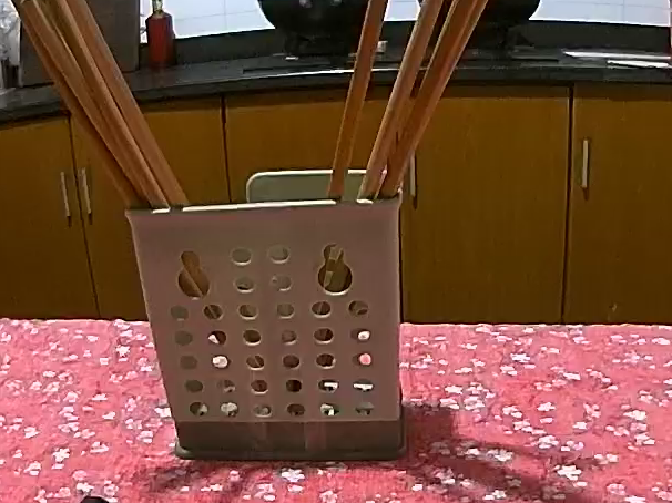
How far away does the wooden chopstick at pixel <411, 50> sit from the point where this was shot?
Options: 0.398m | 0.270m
0.270m
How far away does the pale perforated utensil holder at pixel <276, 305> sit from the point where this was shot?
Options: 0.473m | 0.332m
0.332m
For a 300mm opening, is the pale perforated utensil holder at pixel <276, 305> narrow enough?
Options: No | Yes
Yes
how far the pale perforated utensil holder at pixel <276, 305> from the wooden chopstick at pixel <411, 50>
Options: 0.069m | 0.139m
0.139m
